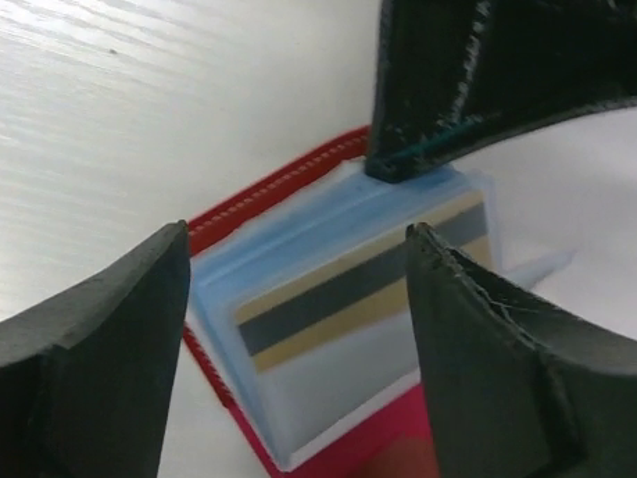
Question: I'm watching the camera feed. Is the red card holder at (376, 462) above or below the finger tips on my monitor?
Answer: Below

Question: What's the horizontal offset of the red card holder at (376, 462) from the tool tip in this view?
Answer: Right 0.027 metres

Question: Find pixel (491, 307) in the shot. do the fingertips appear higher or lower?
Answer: Higher

